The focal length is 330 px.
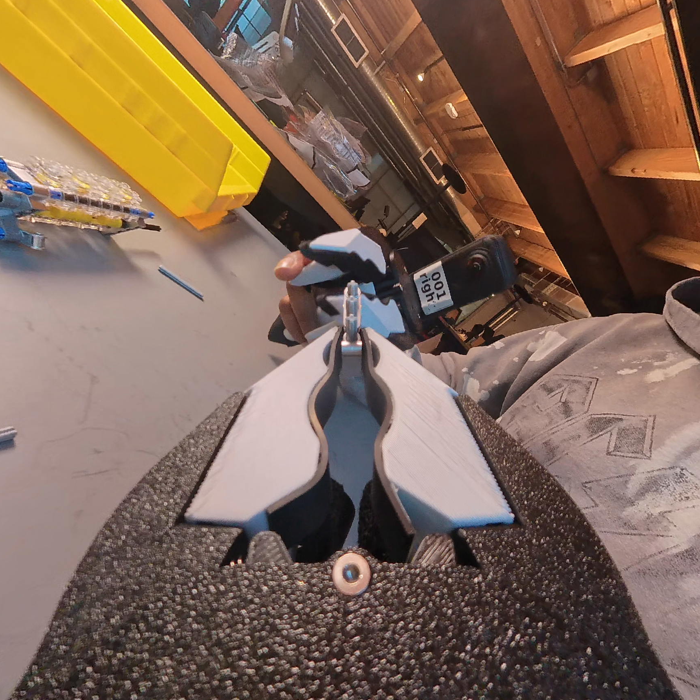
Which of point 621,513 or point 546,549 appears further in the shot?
point 621,513

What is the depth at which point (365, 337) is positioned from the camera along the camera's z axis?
126 millimetres

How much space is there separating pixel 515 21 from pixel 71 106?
4.169m

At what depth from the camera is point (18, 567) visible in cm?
10.3

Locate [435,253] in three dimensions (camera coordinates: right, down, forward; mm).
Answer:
(402, -444, 1549)

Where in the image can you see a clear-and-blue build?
[51, 199]

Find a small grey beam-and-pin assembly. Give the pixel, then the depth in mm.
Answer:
(351, 309), 135 mm

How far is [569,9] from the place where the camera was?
3071 millimetres

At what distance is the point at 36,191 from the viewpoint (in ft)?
0.597

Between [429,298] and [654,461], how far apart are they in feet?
0.690

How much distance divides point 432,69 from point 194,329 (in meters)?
6.532

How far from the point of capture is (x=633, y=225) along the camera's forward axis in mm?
3946

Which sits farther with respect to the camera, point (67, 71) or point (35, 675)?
point (67, 71)

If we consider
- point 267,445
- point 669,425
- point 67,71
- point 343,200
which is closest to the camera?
point 267,445

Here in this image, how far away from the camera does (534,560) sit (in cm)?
5.5

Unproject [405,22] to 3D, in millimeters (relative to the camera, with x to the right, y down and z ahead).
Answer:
(764, -4476, 4738)

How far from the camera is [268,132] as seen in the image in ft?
1.939

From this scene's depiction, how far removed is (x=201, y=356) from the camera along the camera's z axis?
244 mm
